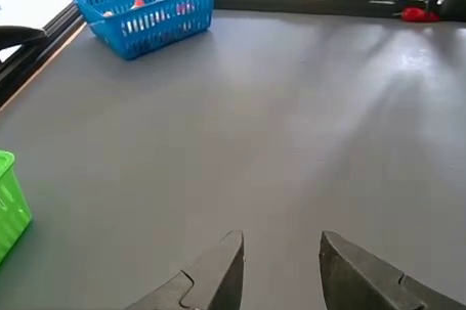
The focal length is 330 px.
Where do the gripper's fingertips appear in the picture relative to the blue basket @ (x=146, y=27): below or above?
In the picture, the gripper's fingertips are below the blue basket @ (x=146, y=27).
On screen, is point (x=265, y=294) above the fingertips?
No.
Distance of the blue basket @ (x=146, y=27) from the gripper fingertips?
The Euclidean distance from the gripper fingertips to the blue basket is 36.0 cm.
